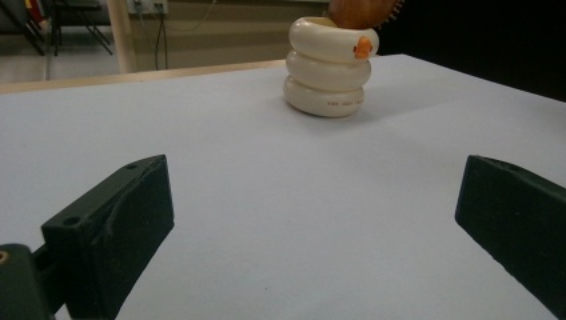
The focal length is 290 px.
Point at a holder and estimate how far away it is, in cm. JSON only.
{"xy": [330, 68], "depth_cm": 31.6}
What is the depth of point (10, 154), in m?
0.235
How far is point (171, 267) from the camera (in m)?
0.164
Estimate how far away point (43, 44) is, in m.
2.767
